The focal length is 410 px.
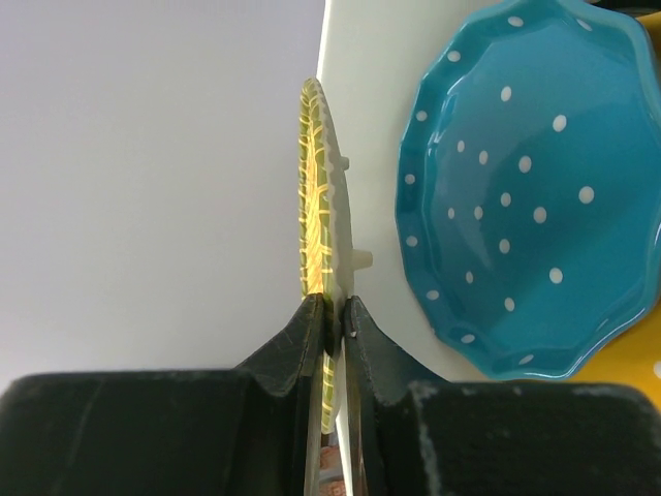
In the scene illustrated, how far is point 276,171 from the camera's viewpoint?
398mm

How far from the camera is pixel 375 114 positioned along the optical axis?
29.6 cm

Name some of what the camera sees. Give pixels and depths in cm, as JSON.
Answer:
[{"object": "blue dotted plate", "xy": [527, 196], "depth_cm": 21.0}]

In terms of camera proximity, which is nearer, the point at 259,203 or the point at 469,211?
the point at 469,211

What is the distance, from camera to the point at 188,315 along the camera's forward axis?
622mm

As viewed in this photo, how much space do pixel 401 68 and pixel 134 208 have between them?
0.31m

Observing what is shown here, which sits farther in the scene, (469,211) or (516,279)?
(469,211)

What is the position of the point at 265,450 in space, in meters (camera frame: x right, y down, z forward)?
(-0.008, 0.022, 0.045)

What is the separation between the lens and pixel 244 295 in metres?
0.60

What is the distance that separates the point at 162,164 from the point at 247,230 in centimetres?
12.5

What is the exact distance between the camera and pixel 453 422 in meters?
0.03

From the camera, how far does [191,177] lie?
0.39m

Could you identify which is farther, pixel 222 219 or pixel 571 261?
pixel 222 219

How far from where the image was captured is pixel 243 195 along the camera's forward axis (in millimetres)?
424

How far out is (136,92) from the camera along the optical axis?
313 mm

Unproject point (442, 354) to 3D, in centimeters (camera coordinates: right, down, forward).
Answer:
(6.8, 6.6, 26.8)

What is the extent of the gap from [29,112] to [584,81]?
0.38 meters

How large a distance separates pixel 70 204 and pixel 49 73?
0.498 feet
